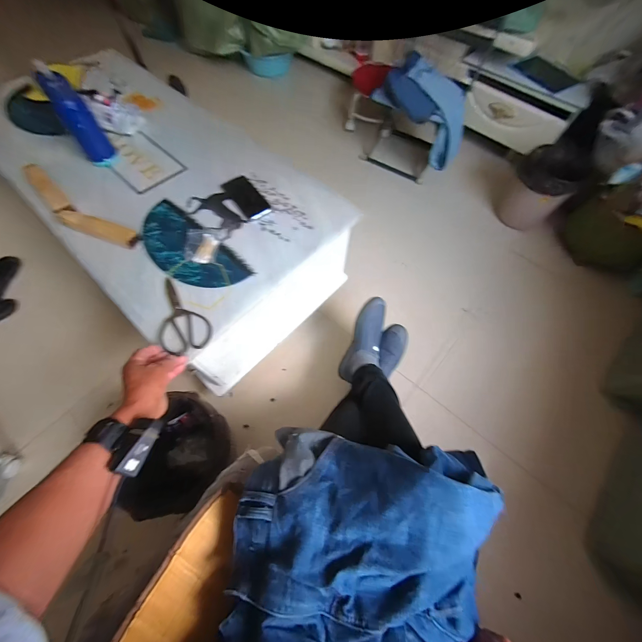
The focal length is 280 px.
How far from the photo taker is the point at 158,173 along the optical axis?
0.817 meters

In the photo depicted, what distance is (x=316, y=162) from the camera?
1.490 meters

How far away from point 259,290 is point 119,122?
76.9cm

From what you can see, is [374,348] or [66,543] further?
[374,348]

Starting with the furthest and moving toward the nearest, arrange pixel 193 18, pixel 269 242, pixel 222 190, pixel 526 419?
1. pixel 193 18
2. pixel 526 419
3. pixel 222 190
4. pixel 269 242

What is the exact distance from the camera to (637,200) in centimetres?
100.9

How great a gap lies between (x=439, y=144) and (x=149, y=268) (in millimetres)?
1301

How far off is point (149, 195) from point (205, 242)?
25.5 centimetres

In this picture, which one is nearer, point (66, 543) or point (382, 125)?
point (66, 543)

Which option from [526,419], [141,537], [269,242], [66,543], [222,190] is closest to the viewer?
[66,543]

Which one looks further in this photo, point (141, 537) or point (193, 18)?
point (193, 18)

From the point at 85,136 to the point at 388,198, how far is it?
4.147 ft

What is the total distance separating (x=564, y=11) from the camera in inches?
49.14

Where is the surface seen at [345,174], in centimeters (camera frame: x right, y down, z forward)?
(13.5, -80.1, 150.8)

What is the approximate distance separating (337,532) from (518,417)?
1.043m

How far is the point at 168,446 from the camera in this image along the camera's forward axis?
77.7 cm

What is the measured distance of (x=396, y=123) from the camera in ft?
4.904

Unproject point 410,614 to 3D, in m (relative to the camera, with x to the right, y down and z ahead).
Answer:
(0.107, 0.351, 0.329)

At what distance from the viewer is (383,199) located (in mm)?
1508

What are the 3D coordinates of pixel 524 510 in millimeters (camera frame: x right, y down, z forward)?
(641, 597, 867)

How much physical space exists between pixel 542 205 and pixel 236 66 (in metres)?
2.047

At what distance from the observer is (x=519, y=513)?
0.875m

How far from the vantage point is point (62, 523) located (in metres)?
0.308
